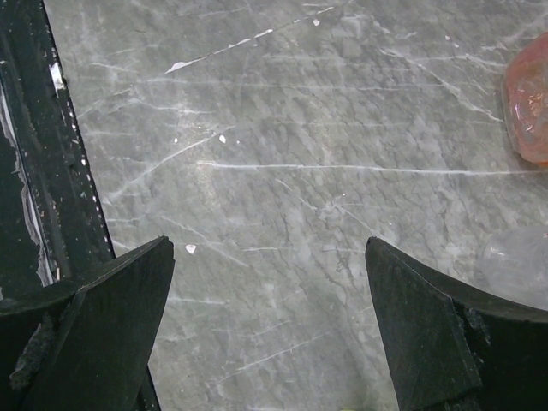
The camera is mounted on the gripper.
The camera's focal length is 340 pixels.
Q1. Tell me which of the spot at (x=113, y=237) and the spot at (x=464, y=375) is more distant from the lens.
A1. That would be the spot at (x=113, y=237).

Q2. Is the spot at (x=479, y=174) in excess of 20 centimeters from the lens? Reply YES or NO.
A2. YES

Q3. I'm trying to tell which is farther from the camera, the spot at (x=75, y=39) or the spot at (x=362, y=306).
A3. The spot at (x=75, y=39).

